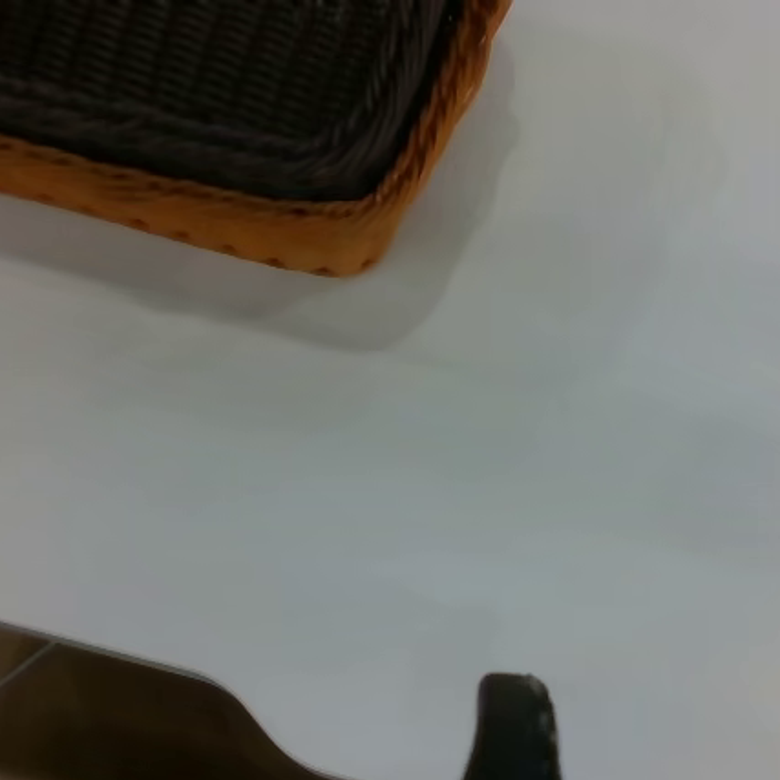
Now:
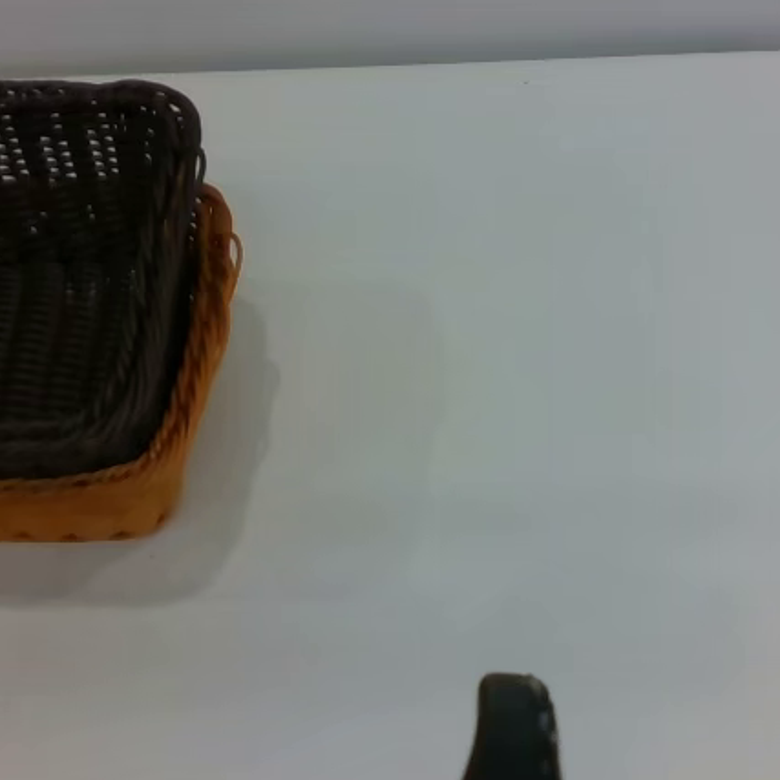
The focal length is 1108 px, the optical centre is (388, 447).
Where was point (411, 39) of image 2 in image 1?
out of view
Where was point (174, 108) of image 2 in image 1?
out of view
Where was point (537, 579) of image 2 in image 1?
[745, 420]
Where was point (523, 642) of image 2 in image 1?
[712, 480]
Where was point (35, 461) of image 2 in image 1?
[261, 178]
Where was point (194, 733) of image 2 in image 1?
[359, 485]
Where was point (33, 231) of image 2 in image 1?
out of view
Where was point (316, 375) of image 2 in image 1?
[561, 143]
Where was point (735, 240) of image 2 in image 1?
out of view
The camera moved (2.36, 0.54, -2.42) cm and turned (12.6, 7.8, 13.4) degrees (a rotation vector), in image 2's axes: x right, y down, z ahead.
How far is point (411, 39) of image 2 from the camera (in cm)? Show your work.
Match in image 1: out of view, so can't triangulate
Estimated depth ~ 73.2 cm
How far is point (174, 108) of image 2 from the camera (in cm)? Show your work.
Match in image 1: out of view, so can't triangulate
Estimated depth ~ 52.9 cm
